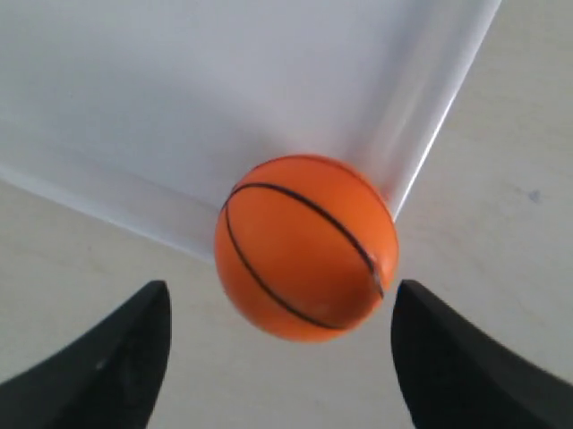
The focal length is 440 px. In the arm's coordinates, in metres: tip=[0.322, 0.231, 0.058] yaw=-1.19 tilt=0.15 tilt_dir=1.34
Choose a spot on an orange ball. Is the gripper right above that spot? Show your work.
Orange ball: at (307, 240)
Where the gripper would land: (285, 305)
Offset right in the picture: about 0.006 m
Offset up in the picture: about 0.019 m
Picture right, in the arm's axes = (cos(yaw), sin(yaw)) = (cos(-1.19), sin(-1.19)) = (0.372, -0.928)
Picture up, in the arm's axes = (-sin(yaw), cos(yaw)) = (0.928, 0.372)
Move = offset right * picture right + offset up * picture up = 0.006 * (0.372, -0.928) + 0.019 * (0.928, 0.372) = (0.020, 0.001) m
Target = tip + move = (0.322, 0.231) + (0.020, 0.001) = (0.342, 0.232) m
Distance to move = sqrt(0.020^2 + 0.001^2) = 0.02002 m
Lined up (within 0.02 m)? 0.02002 >= 0.02, so no
